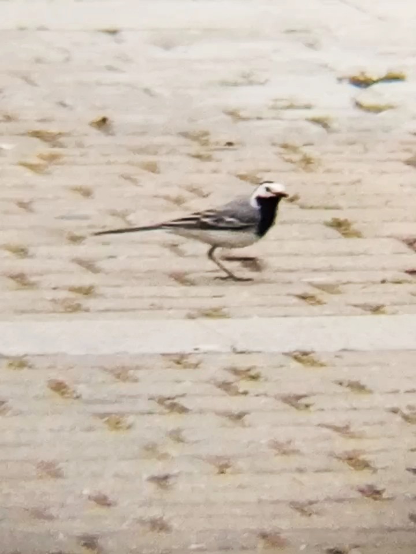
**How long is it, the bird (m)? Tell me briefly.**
I'd say 0.17 m.

